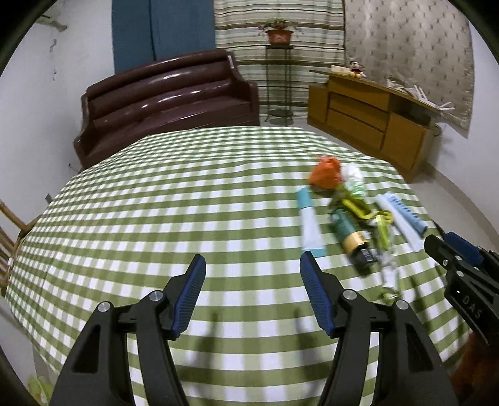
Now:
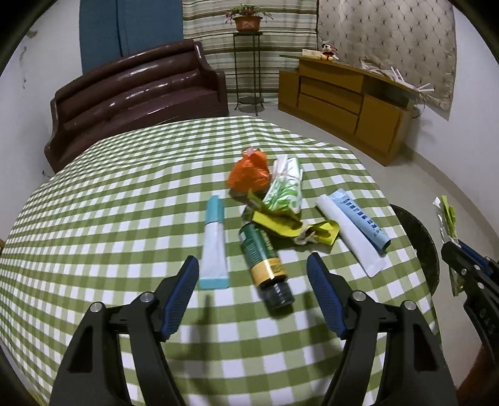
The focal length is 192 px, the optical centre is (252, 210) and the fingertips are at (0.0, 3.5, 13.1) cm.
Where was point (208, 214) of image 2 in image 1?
[302, 202]
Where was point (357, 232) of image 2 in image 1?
[404, 221]
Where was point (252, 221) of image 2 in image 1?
[341, 207]
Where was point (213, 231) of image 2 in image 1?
[309, 214]
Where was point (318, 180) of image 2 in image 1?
[372, 185]
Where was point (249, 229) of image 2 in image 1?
[339, 212]
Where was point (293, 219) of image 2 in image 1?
[365, 208]
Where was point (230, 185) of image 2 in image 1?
[312, 182]
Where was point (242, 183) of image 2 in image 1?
[324, 180]
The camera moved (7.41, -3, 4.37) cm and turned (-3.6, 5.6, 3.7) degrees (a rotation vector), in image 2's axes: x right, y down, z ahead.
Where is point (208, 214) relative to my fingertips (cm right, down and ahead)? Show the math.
Same point in image 1: (302, 202)
Lens distortion: small
Corrected for the turn = (302, 202) rotated by (3.6, -5.6, -3.7) degrees = (282, 188)
Parallax in x = 282 - 208 = 74 px
Pixels from centre = 282 - 252 = 30 px
Depth = (focal length * move right - pixels from centre * move ahead) / parallax = (192 * 7.41 - 30 * 4.37) / 74 = (1422.72 - 131.1) / 74 = 1291.62 / 74 = 17.5 cm
Right of the camera = (x - centre x) * depth / focal length = (208 - 252) * 17.5 / 192 = -4.0 cm
Down from the camera = (y - centre y) * depth / focal length = (214 - 210) * 17.5 / 192 = 0.4 cm
Offset = (right, down, depth) - fingertips = (-4.0, 0.4, 17.5) - (0.0, 3.5, 13.1) = (-4.0, -3.1, 4.4) cm
Would closing now pinch that exact spot? no
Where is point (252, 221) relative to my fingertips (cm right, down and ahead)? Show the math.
Same point in image 1: (341, 207)
Lens distortion: too large to triangulate
Depth by eye ~ 15.3 cm
Right of the camera = (x - centre x) * depth / focal length = (252 - 252) * 15.3 / 192 = 0.0 cm
Down from the camera = (y - centre y) * depth / focal length = (221 - 210) * 15.3 / 192 = 0.9 cm
Offset = (right, down, depth) - fingertips = (0.0, 0.9, 15.3) - (0.0, 3.5, 13.1) = (0.0, -2.6, 2.2) cm
Would closing now pinch that exact spot? no
